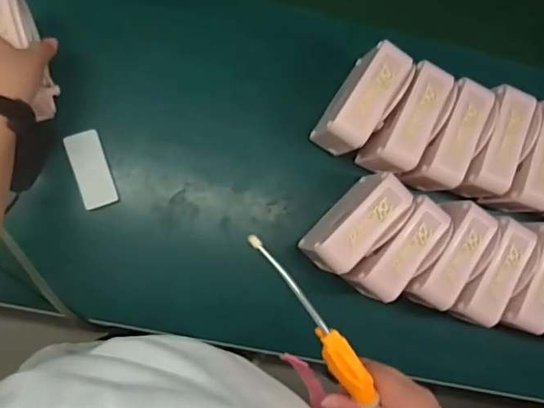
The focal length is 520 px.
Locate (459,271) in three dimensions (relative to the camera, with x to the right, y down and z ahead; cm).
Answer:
(21.1, 7.6, 60.2)

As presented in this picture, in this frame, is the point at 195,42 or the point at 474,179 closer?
the point at 474,179

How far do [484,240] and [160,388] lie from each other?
17.72 inches

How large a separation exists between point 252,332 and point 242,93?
32.8 cm

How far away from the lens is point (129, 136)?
0.67 metres

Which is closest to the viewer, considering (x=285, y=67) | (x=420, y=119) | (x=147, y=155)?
(x=420, y=119)

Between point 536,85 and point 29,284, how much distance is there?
26.03 inches

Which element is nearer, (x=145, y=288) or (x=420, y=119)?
(x=420, y=119)

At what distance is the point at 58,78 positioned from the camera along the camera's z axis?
64.7 centimetres

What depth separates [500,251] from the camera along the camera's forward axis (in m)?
0.61

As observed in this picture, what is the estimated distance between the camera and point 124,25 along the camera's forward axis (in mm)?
680

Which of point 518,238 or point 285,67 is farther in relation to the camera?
point 285,67

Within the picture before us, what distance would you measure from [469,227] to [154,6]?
19.16 inches

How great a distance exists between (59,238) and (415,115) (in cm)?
47.3

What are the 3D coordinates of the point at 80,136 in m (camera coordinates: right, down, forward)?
(-0.228, -0.080, 0.613)

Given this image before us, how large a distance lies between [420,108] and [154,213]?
1.109ft

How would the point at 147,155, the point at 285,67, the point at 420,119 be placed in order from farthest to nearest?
the point at 285,67, the point at 147,155, the point at 420,119

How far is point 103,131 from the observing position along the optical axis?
0.66 meters

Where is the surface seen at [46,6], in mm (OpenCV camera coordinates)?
(-281, -247, 637)

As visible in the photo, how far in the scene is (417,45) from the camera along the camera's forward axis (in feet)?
2.35

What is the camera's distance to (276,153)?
2.346ft

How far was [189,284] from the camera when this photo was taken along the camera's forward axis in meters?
0.68

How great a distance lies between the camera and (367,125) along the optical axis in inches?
23.23
